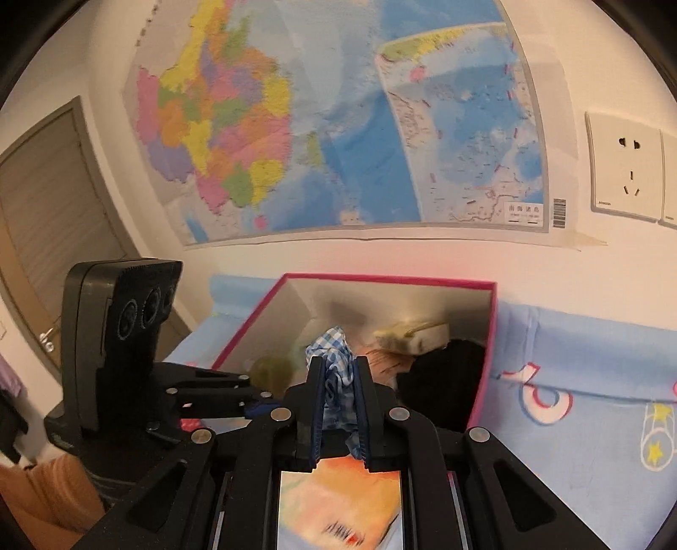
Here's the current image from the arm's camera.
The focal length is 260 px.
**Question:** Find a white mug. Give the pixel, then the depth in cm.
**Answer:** I don't see the white mug anywhere in the frame.

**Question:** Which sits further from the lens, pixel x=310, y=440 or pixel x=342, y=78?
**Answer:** It would be pixel x=342, y=78.

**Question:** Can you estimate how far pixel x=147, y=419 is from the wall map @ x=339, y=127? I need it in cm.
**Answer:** Estimated: 29.0 cm.

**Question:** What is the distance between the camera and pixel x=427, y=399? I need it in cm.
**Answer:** Estimated at 21.1 cm.

